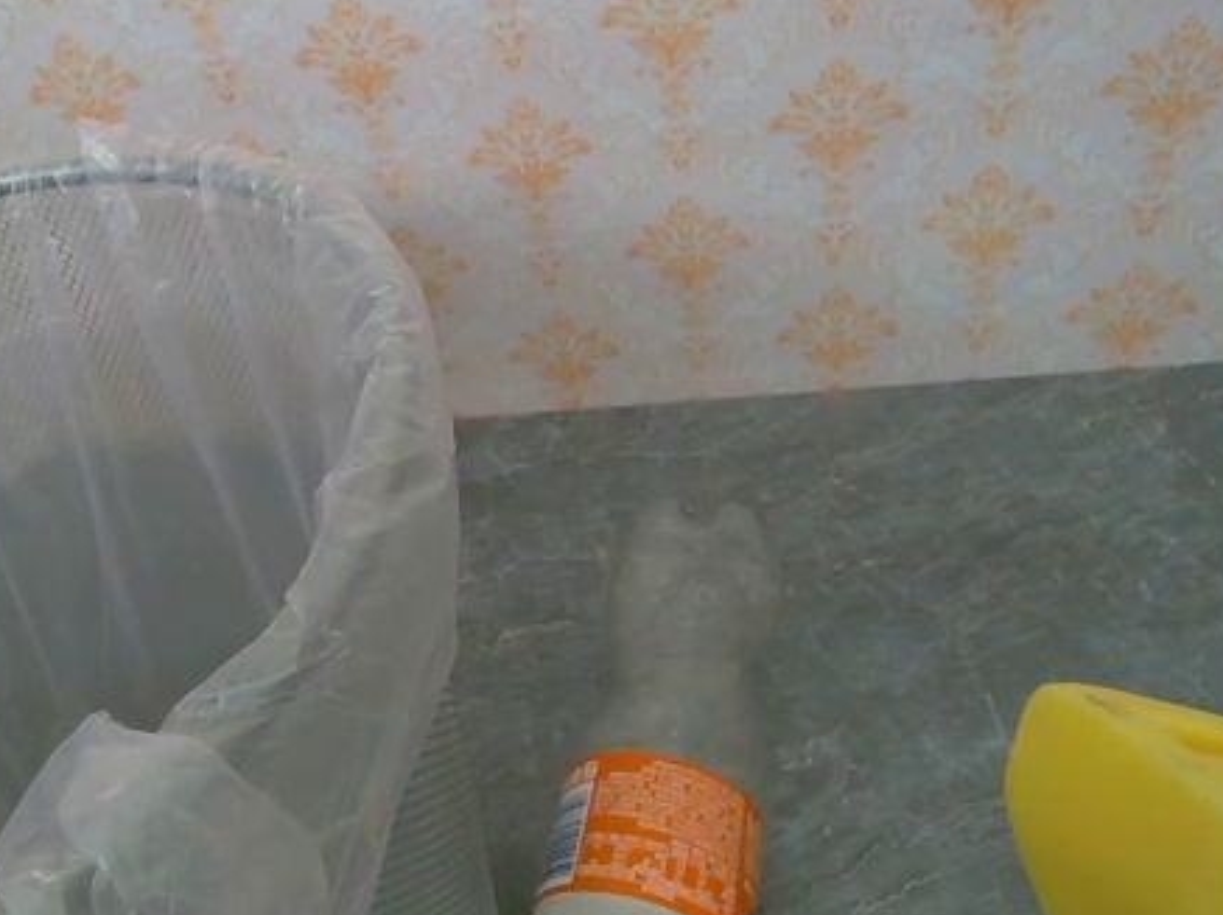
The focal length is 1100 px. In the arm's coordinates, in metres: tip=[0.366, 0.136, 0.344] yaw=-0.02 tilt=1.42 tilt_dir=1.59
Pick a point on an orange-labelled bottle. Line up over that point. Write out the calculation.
Orange-labelled bottle: at (659, 852)
Going straight down, the gripper lands: below the picture
Gap right in the picture ≈ 0.008 m
Gap up in the picture ≈ 0.128 m
Picture right, in the arm's axes = (cos(yaw), sin(yaw)) = (cos(-0.02), sin(-0.02)) = (1.000, -0.020)
Picture up, in the arm's axes = (-sin(yaw), cos(yaw)) = (0.020, 1.000)
Move = gap right × picture right + gap up × picture up = 0.008 × (1.000, -0.020) + 0.128 × (0.020, 1.000) = (0.011, 0.128) m
New position = tip + move = (0.366, 0.136) + (0.011, 0.128) = (0.377, 0.264) m
Length of the move = √(0.011² + 0.128²) = 0.128 m
Lined up before moving (within 0.02 m)? 0.128 ≥ 0.02, so no
